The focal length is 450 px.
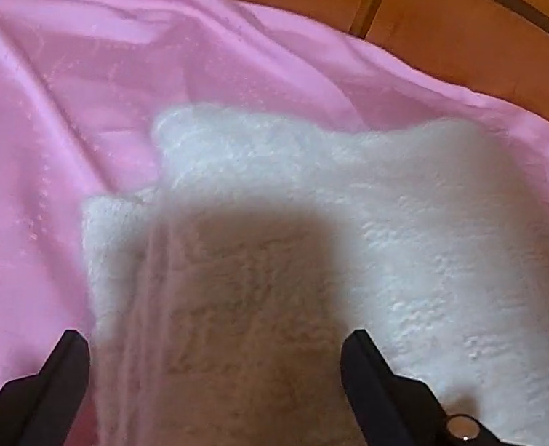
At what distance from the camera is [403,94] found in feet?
1.452

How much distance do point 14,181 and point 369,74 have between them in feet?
1.185

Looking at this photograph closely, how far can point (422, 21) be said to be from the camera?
469 mm

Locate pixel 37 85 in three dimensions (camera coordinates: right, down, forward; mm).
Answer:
(-151, -91, 251)

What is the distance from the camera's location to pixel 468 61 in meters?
0.507

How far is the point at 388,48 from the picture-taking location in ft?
1.625

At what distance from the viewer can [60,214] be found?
20.8 centimetres

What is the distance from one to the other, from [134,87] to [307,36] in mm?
230

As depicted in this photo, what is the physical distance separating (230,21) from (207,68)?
0.079 meters

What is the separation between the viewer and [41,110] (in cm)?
24.3

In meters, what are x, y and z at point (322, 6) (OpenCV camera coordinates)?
(0.059, -0.239, 0.454)

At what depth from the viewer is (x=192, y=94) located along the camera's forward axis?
0.313m

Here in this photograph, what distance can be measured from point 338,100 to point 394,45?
18.6cm

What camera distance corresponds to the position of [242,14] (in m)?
0.400

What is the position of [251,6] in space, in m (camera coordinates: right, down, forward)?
(-0.018, -0.233, 0.443)

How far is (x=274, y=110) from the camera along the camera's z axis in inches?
13.31

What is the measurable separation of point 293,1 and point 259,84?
0.164 metres
